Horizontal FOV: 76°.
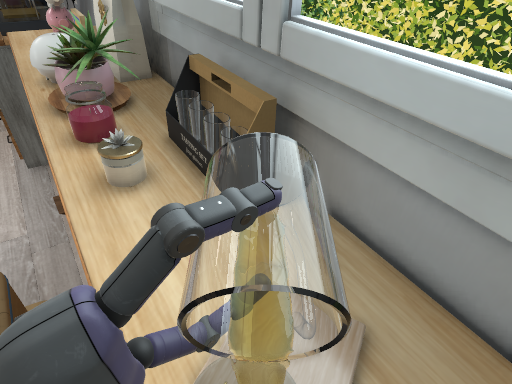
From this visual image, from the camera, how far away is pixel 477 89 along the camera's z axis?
1.009 ft

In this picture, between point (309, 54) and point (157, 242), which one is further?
point (309, 54)

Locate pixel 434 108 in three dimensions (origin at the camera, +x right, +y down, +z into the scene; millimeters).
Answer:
(188, -88, 346)

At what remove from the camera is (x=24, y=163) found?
2.15 meters

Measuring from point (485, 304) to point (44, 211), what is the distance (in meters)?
2.00

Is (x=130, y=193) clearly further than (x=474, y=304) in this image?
Yes

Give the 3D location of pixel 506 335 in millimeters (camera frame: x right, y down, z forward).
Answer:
(323, 185, 424)

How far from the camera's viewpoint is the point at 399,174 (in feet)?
1.52

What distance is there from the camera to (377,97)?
0.40 metres

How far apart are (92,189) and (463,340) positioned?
2.184 ft

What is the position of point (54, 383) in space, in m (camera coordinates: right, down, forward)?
(-0.081, 0.077, 0.133)

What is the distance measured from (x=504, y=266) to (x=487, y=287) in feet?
0.14

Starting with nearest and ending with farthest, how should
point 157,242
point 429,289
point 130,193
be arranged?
point 157,242
point 429,289
point 130,193

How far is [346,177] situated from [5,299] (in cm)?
89.7

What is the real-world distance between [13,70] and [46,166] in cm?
60.4

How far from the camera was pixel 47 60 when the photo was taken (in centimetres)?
99.7

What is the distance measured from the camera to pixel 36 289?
55.59 inches

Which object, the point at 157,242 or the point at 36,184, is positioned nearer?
the point at 157,242

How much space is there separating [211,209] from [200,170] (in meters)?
0.57

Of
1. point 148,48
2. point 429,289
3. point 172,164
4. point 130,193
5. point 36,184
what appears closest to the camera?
point 429,289

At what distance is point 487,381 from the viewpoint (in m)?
0.39

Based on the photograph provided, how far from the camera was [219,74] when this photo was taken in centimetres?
65.3

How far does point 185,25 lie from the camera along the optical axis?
877 millimetres
